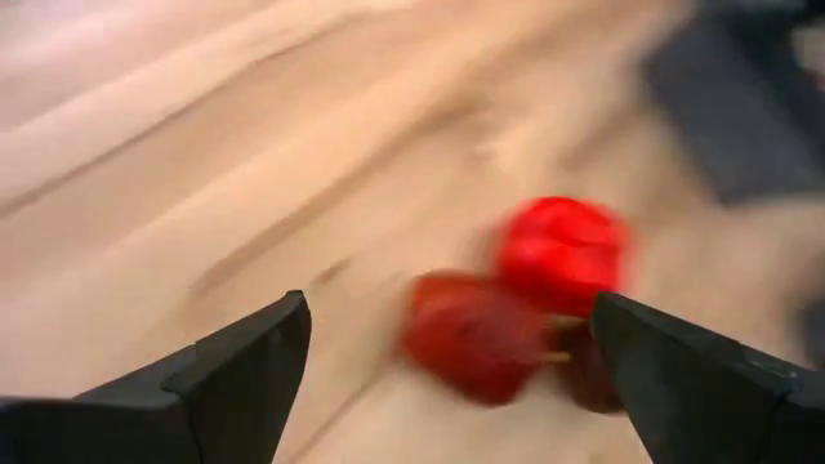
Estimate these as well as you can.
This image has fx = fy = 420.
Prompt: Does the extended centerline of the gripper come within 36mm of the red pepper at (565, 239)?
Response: nope

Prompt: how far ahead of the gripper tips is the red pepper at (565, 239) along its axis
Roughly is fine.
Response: 14cm ahead.

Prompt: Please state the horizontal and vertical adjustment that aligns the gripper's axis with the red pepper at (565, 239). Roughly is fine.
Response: It's 8cm right and 3cm down in the gripper's frame.

